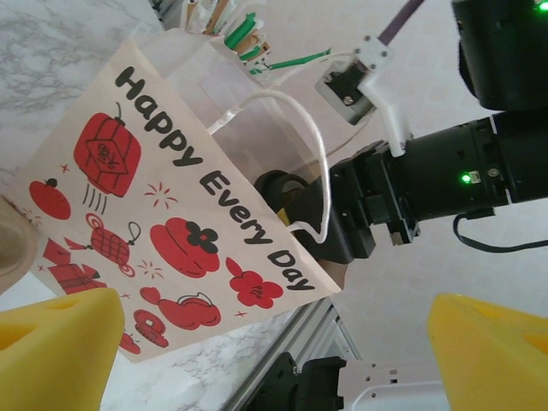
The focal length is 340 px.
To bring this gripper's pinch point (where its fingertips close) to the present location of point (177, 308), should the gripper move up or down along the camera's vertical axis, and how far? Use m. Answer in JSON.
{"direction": "down", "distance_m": 0.061}

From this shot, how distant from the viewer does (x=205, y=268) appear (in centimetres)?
25.6

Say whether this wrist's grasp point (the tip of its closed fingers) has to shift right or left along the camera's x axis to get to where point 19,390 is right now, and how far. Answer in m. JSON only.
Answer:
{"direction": "left", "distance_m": 0.046}

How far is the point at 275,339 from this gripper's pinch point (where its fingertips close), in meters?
0.506

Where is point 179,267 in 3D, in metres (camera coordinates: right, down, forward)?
(-0.074, 0.050, 0.264)

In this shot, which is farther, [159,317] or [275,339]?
[275,339]

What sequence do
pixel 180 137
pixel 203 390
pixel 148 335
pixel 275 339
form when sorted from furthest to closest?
1. pixel 275 339
2. pixel 203 390
3. pixel 148 335
4. pixel 180 137

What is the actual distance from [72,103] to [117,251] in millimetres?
280

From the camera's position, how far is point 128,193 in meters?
0.239

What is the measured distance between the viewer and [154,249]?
261mm

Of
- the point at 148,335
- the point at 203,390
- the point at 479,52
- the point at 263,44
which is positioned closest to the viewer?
the point at 479,52

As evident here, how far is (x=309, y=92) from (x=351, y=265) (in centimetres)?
36.5

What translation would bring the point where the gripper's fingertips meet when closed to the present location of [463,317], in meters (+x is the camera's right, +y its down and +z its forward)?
(0.044, -0.003, -0.018)

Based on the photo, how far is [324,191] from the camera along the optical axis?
0.204m

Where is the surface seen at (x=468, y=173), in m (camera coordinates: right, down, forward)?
(0.115, -0.018, 0.195)

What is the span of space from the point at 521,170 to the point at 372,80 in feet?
0.324

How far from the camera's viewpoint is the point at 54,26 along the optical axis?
0.475 meters

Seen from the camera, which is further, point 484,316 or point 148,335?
point 148,335

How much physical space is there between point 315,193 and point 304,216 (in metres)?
0.019

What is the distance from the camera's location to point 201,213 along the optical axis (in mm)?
230

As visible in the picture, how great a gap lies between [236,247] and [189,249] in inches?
1.54

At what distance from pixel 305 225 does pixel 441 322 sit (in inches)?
5.35

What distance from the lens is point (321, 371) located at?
1.374 feet

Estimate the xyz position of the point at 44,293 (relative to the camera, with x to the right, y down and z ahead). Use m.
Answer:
(-0.226, 0.089, 0.329)

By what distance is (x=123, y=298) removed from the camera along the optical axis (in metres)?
0.308

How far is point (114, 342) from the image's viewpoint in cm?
9.1

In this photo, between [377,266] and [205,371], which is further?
[377,266]
